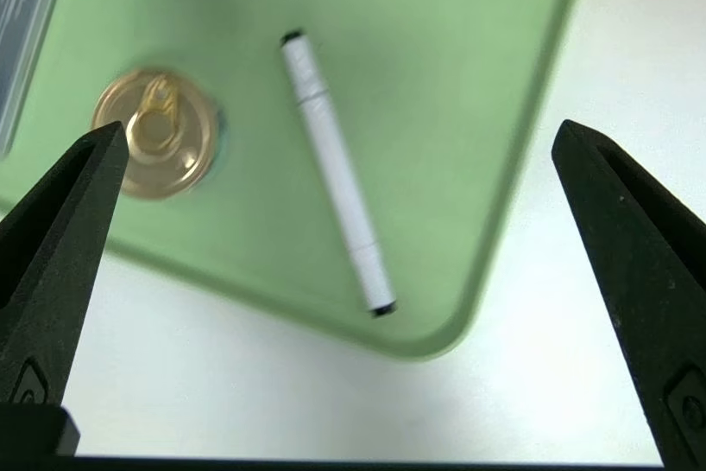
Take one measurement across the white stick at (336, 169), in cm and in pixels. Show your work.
True size ≈ 15.1 cm
Edges: (292, 33), (384, 314)
Apparent size = √((384 − 292)² + (314 − 33)²) = 296 px
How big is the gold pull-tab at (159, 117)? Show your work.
True size ≈ 3.9 cm
Edges: (148, 153), (172, 79)
Apparent size = √((172 − 148)² + (153 − 79)²) = 78 px
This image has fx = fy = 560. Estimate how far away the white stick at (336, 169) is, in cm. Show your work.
Depth = focal length × true size / apparent size = 560 × 15.1 / 296 = 28.6 cm
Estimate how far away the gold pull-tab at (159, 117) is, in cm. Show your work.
Depth = focal length × true size / apparent size = 560 × 3.9 / 78 = 28.0 cm
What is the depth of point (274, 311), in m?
0.304
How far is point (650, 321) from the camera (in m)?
0.081
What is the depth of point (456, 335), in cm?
28.5
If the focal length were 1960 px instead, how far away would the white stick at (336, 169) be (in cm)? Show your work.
Depth = focal length × true size / apparent size = 1960 × 15.1 / 296 = 100.0 cm
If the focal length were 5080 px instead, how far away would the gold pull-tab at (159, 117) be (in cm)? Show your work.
Depth = focal length × true size / apparent size = 5080 × 3.9 / 78 = 254.0 cm
